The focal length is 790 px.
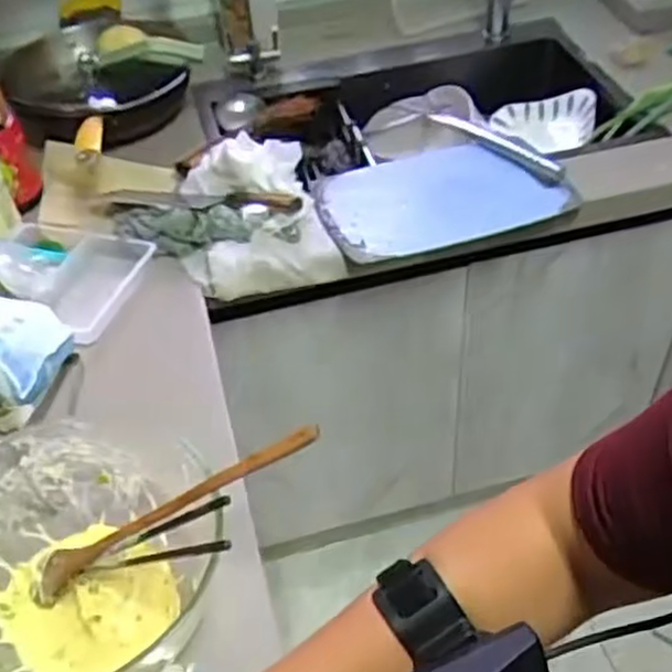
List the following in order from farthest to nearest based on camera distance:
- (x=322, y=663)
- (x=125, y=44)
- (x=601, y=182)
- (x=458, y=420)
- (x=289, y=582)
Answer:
(x=289, y=582) > (x=458, y=420) > (x=125, y=44) > (x=601, y=182) > (x=322, y=663)

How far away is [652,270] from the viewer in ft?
4.103

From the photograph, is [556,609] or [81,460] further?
[81,460]

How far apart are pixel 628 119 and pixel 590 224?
0.705ft

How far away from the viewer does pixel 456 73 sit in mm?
1380

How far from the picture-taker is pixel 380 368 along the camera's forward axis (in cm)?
123.6

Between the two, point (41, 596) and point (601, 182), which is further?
point (601, 182)

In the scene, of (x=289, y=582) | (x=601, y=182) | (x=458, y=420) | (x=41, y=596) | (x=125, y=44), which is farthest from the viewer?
(x=289, y=582)

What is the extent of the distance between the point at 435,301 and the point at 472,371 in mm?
169

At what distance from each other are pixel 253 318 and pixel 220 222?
0.450 feet

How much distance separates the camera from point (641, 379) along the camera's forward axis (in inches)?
54.47

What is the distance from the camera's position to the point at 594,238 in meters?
1.189

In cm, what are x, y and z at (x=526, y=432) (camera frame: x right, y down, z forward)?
(34.6, 17.5, 140.3)

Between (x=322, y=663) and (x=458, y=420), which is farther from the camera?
(x=458, y=420)

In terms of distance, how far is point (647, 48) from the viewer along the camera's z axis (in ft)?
4.359

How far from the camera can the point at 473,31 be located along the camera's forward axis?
1499 millimetres

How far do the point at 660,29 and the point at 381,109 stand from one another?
0.499 meters

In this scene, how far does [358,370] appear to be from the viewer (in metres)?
1.222

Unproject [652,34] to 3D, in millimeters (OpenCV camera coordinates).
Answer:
(535, -503, 1371)

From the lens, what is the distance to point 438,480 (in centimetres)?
144.6

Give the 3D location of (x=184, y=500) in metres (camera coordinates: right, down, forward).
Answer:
(-0.127, 0.138, 0.651)

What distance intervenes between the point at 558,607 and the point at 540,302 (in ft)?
2.915

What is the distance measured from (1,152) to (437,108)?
2.164 ft
